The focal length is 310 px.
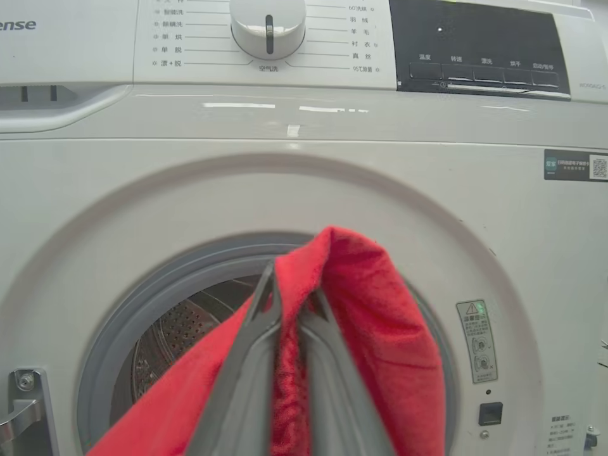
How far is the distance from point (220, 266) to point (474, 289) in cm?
20.1

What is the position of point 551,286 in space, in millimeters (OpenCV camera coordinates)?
(197, 46, 243)

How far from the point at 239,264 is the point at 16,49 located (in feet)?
0.733

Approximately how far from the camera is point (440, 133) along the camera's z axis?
23.9 cm

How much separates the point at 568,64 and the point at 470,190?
0.139 meters

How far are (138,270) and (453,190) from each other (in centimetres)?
24.8

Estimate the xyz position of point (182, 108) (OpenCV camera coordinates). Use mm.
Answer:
(-85, -84, 218)

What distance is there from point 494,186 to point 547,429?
21.2cm

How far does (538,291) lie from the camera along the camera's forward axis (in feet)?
0.795

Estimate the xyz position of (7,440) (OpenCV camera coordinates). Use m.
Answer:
(-0.213, 0.152, 0.196)

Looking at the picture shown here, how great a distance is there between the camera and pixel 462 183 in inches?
9.47

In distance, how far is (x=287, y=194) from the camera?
239 millimetres

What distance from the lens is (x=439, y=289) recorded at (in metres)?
0.249

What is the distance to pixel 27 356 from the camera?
222 mm

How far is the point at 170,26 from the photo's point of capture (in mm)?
222

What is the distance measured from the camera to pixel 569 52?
256mm

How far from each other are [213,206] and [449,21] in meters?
0.235

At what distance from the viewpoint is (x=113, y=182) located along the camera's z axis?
0.216m
